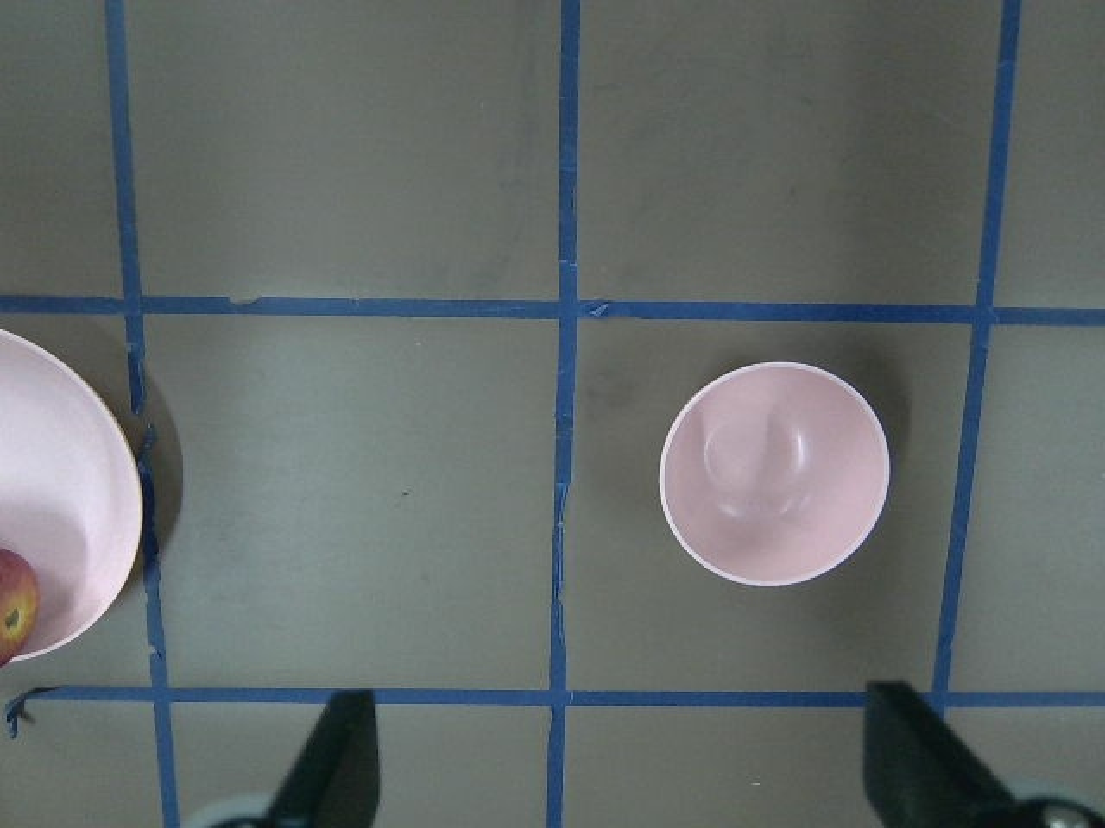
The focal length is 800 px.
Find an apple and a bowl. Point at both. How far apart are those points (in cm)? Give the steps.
Apple: pixel (18, 577), depth: about 44.1 cm
Bowl: pixel (777, 457), depth: about 46.5 cm
Offset across the image: about 43.1 cm
Depth offset = 46.5 - 44.1 = 2.4 cm
Distance = sqrt(offset across the image^2 + depth offset^2) = sqrt(43.1^2 + 2.4^2) = 43.2 cm
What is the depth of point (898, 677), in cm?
49.2
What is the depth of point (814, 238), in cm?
44.5
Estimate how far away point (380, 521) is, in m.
0.470
